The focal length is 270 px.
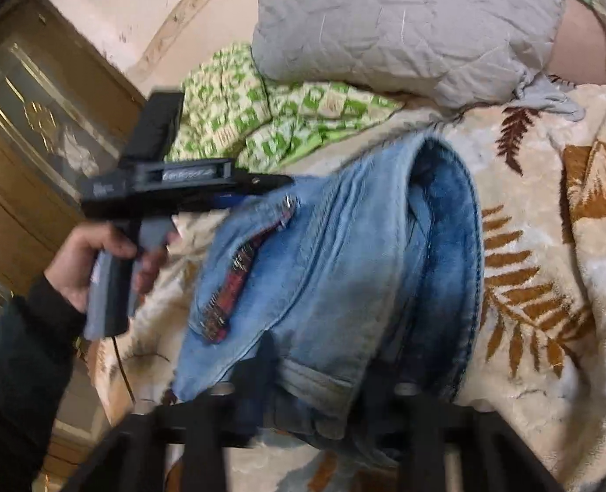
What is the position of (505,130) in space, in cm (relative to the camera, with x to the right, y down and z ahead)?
(22.6, -13.7, 22.0)

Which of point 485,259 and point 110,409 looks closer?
point 485,259

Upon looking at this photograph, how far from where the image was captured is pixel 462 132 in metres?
0.256

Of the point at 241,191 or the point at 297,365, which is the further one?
the point at 241,191

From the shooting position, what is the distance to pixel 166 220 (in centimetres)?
19.7

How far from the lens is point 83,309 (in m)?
0.163

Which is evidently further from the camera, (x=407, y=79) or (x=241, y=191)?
(x=407, y=79)

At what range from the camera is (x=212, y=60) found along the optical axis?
0.582 meters

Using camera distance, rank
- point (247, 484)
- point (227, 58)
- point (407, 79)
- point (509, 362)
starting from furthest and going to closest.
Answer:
1. point (227, 58)
2. point (407, 79)
3. point (247, 484)
4. point (509, 362)

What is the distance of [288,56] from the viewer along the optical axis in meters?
0.392

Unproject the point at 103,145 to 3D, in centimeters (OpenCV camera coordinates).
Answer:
(-84.9, -44.9, 85.5)

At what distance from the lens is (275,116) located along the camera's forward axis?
472mm

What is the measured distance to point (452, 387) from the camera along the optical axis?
0.413 feet

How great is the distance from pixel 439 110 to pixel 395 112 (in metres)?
0.078

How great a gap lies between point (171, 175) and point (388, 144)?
270 mm

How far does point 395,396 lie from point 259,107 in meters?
0.492

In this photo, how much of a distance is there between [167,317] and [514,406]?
408 millimetres

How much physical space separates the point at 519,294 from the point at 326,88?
1.338 feet

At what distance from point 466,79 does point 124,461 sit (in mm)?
397

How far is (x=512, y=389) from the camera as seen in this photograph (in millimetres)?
105

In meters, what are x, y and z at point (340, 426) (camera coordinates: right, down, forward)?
(0.014, 0.067, 0.084)

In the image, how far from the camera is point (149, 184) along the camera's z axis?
158 mm

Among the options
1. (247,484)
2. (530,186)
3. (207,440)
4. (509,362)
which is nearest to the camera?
(207,440)
